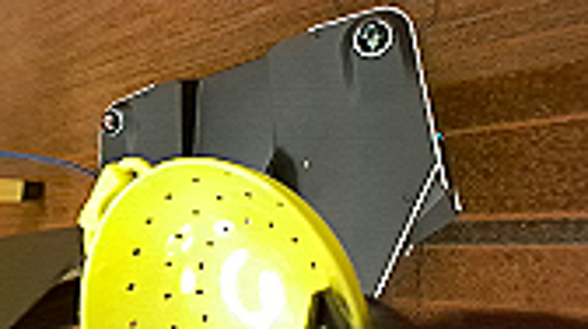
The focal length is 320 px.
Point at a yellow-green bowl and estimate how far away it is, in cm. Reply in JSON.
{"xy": [211, 253], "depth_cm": 15.4}
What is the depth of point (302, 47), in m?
0.501
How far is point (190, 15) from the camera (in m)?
0.813
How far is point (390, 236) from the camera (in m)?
0.403
